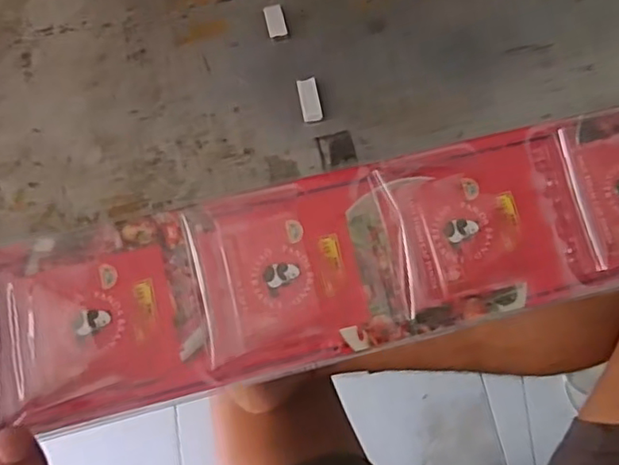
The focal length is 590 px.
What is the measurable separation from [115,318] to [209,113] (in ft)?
0.453

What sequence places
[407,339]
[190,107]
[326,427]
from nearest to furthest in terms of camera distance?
1. [407,339]
2. [190,107]
3. [326,427]

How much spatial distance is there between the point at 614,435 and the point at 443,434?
0.683m

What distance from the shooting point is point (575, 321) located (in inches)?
20.81

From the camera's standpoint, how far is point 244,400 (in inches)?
23.27

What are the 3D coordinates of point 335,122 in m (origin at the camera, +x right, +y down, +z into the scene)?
(0.017, -0.071, 0.372)

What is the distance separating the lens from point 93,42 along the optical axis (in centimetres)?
41.2

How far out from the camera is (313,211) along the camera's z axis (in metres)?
0.349

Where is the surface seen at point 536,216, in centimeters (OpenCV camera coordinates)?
(13.6, -1.0, 34.1)

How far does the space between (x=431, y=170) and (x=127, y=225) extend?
18.2 cm

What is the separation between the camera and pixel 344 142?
1.209 feet

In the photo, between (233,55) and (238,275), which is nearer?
(238,275)

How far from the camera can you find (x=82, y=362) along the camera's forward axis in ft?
1.107

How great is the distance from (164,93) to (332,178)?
0.130 metres

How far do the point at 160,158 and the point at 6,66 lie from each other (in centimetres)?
13.2

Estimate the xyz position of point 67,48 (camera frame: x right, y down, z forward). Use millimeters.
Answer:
(-164, -127, 413)

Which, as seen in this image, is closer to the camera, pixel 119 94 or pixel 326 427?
pixel 119 94

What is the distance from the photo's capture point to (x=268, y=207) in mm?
350

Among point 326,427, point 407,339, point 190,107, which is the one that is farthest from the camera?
point 326,427

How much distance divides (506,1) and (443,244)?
7.33 inches

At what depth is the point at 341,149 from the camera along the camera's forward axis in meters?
0.368

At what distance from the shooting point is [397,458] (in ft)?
3.660

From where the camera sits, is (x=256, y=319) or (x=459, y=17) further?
(x=459, y=17)
